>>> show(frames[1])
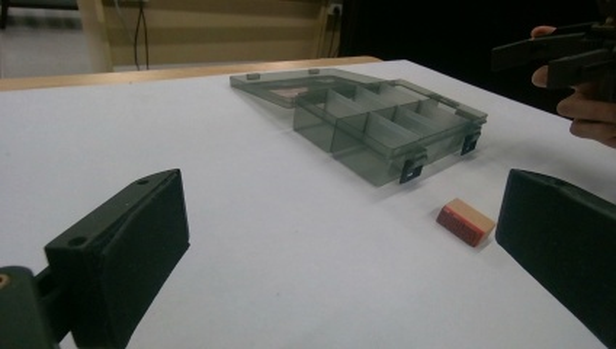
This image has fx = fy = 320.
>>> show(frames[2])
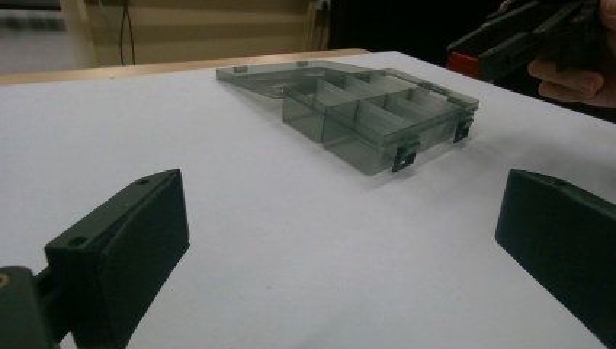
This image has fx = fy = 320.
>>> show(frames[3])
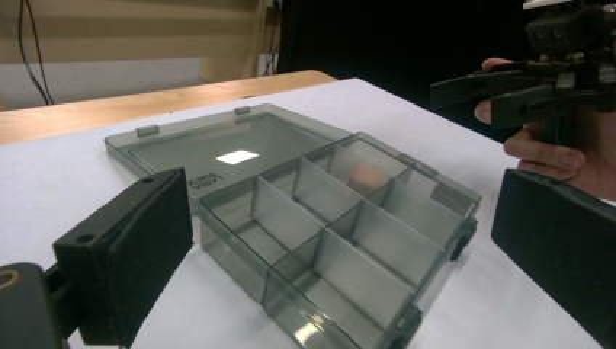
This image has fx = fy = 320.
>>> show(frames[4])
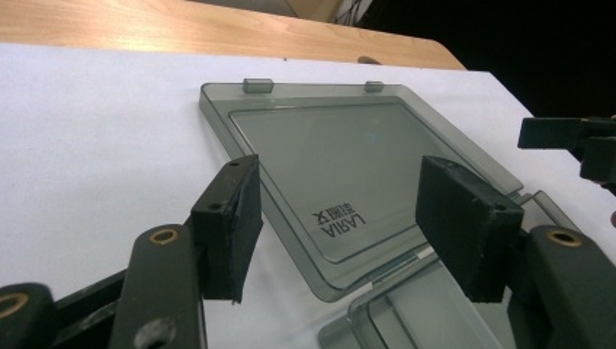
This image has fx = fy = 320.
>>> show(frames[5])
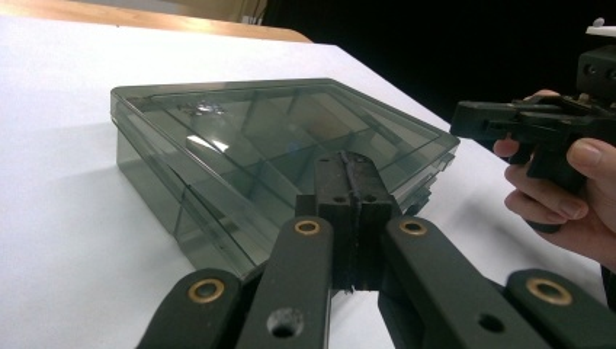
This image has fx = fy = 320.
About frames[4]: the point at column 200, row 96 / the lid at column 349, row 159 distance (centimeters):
10
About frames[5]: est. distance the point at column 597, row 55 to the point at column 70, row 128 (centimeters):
35
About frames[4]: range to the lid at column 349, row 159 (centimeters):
21
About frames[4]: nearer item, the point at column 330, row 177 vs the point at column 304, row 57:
point at column 330, row 177
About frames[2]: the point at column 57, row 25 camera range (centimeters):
284
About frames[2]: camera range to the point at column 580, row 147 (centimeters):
40
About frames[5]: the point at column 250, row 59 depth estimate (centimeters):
38
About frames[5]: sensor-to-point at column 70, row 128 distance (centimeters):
19
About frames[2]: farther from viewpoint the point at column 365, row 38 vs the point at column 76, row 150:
point at column 365, row 38
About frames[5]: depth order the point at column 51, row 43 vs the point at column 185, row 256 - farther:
point at column 51, row 43
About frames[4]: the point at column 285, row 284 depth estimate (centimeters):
14
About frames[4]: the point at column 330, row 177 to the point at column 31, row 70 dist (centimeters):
16
